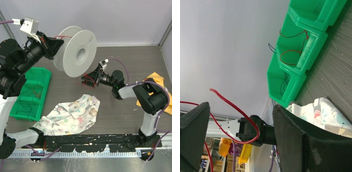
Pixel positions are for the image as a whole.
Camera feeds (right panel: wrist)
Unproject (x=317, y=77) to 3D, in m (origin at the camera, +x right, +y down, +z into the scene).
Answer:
(0.125, -0.021, 0.405)

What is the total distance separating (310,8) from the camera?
1.589ft

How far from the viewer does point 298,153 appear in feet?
0.27

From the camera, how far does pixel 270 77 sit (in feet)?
1.93

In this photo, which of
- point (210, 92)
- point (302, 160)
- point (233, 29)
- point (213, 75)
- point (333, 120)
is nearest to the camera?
point (302, 160)

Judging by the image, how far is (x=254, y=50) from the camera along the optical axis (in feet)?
2.30

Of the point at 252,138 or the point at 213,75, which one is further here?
the point at 213,75

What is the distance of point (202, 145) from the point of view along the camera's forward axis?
4.73 inches

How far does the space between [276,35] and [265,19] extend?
80mm

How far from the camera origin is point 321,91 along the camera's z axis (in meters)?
0.38

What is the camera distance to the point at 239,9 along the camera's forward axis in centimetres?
60.8

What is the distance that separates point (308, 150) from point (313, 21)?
34.9cm

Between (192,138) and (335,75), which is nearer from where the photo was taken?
(192,138)

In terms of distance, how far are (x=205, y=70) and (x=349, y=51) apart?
612 mm

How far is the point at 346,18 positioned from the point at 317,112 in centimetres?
20.3

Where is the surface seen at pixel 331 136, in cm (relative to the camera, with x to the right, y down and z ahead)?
(2.9, 2.3, 7.5)

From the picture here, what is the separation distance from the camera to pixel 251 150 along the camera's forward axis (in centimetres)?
103.2

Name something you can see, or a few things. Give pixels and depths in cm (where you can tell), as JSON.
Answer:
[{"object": "red strand", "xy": [231, 104]}, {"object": "green bin", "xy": [305, 47], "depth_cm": 39.8}]
